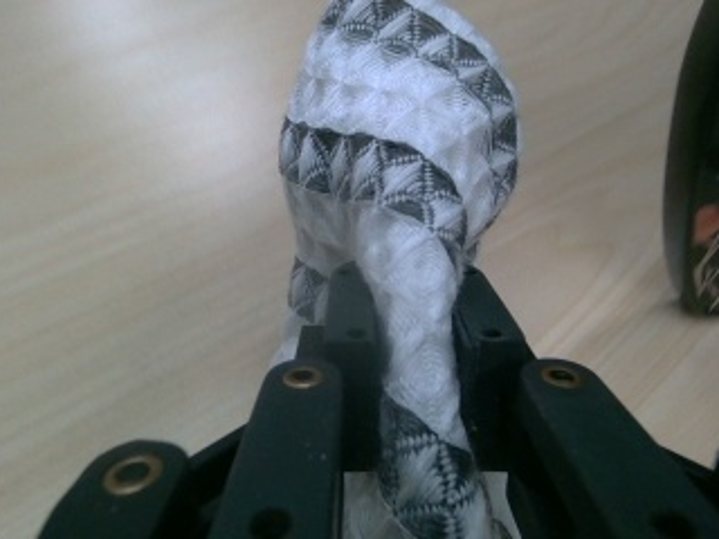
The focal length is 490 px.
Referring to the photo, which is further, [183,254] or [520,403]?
[183,254]

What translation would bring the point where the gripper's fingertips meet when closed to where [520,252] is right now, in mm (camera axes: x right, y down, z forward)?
(60, -15, 96)

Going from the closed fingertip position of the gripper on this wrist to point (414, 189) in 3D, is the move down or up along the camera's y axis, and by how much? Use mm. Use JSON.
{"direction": "up", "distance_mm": 22}

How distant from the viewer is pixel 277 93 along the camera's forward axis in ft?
0.886

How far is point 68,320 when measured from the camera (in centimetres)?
17.1

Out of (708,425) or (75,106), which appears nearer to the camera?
(708,425)

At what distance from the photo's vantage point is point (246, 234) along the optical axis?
0.203m

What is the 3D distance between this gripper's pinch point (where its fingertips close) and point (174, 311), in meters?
0.099

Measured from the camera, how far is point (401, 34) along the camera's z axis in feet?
0.320

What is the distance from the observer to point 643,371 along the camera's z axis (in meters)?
0.178

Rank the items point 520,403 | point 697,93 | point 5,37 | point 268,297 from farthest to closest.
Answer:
point 5,37 → point 268,297 → point 697,93 → point 520,403

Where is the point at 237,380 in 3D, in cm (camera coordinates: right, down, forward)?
(-4.1, 3.7, 16.2)

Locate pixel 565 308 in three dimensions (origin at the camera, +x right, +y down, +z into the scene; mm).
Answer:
(81, 16, 193)

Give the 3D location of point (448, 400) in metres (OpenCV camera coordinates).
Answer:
(0.014, 0.021, 0.078)

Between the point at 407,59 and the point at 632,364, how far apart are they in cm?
14.5

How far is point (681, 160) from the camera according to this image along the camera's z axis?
0.489 ft

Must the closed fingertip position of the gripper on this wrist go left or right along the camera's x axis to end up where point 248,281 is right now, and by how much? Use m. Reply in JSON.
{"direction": "left", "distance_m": 0.052}

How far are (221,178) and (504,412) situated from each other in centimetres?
18.0

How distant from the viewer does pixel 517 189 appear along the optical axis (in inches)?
9.27

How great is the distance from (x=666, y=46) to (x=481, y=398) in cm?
38.5

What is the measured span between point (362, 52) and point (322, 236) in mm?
38

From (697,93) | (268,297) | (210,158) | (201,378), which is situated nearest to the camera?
(697,93)

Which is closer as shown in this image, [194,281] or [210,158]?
[194,281]

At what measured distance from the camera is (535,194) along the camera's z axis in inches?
9.25

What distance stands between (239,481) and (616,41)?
0.401 meters

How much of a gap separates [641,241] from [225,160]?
7.70 inches

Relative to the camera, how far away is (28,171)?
21.5cm
